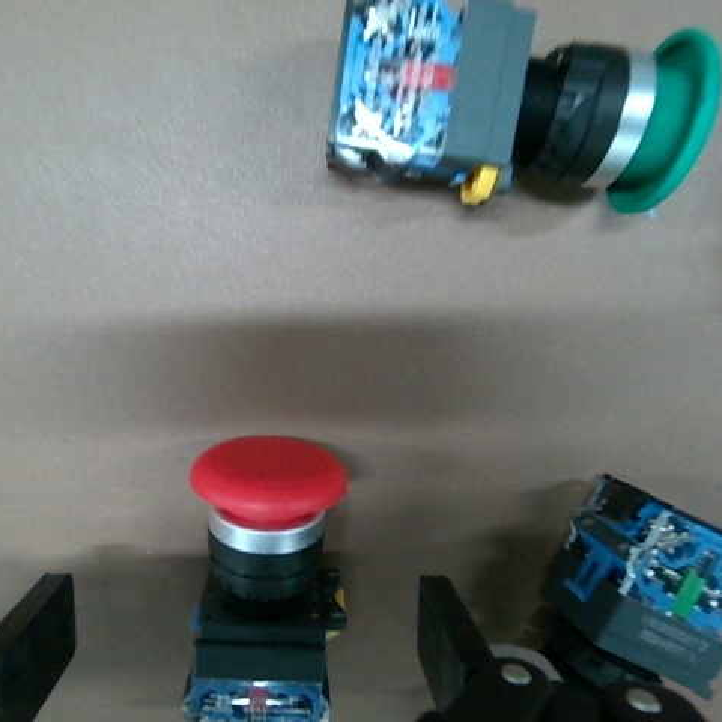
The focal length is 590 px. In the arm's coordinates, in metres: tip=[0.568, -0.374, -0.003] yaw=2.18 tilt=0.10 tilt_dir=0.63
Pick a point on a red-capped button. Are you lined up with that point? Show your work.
Red-capped button: pixel (268, 482)
Going straight down, the gripper lands at: (247, 587)
Gap right in the picture ~ 0.007 m
Gap up in the picture ~ 0.038 m
Picture right, in the arm's axes = (cos(yaw), sin(yaw)) = (cos(2.18), sin(2.18)) = (-0.572, 0.820)
Picture up, in the arm's axes = (-sin(yaw), cos(yaw)) = (-0.820, -0.572)
Move = gap right * picture right + gap up * picture up = 0.007 * (-0.572, 0.820) + 0.038 * (-0.820, -0.572) = (-0.035, -0.016) m
New position = tip + move = (0.568, -0.374) + (-0.035, -0.016) = (0.533, -0.390) m
Length of the move = sqrt((-0.035)**2 + (-0.016)**2) = 0.038 m
Lined up (within 0.02 m)? 0.038 >= 0.02, so no
